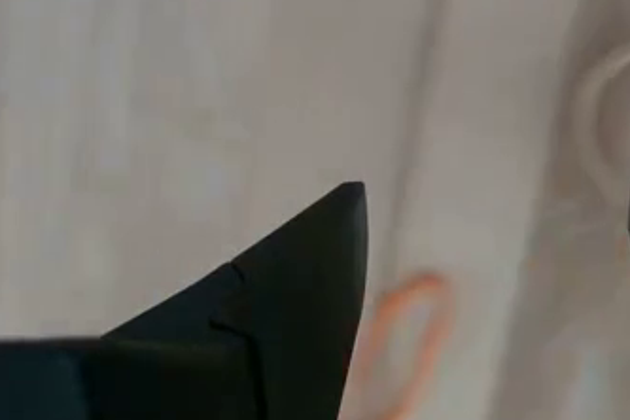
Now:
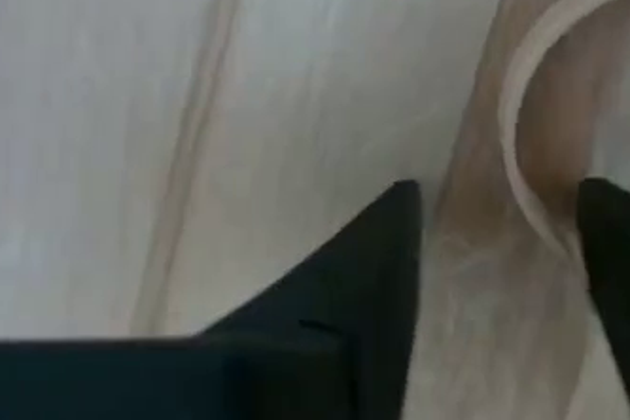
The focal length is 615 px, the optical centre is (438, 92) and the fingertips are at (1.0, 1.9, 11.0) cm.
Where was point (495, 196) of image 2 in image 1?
[576, 169]
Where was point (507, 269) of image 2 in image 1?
[586, 210]
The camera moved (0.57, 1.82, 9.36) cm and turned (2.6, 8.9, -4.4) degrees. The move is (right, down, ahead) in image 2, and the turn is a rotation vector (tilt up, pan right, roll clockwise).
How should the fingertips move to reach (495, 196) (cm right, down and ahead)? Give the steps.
Same point in image 1: (576, 169)
Lens distortion: too large to triangulate
Depth ≈ 10.7 cm
Right of the camera = (x - centre x) × depth / focal length = (495 - 438) × 10.7 / 615 = 1.0 cm
Down from the camera = (y - centre y) × depth / focal length = (196 - 92) × 10.7 / 615 = 1.8 cm
From the fingertips = (right, down, depth) - fingertips = (1.0, 1.8, 10.7) - (1.0, 1.9, 11.0) = (0.0, -0.1, -0.3) cm
Would the fingertips close on that exact spot? yes
